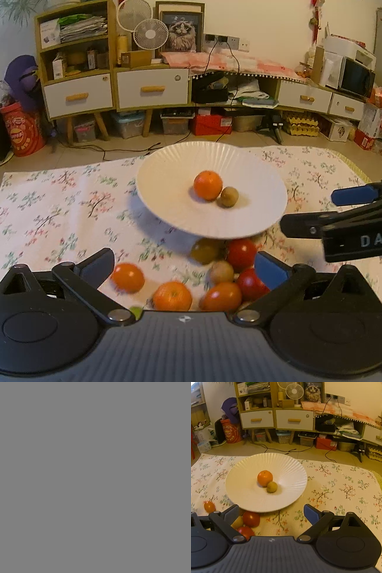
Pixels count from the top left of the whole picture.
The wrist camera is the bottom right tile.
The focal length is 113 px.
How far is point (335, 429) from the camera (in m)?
0.87
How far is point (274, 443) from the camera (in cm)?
121.3
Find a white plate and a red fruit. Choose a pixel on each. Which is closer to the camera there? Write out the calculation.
White plate: pixel (242, 496), depth ≈ 25.6 cm
Red fruit: pixel (250, 519), depth ≈ 21.1 cm
Depths: 21.1 < 25.6
Closer: red fruit
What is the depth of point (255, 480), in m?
0.32
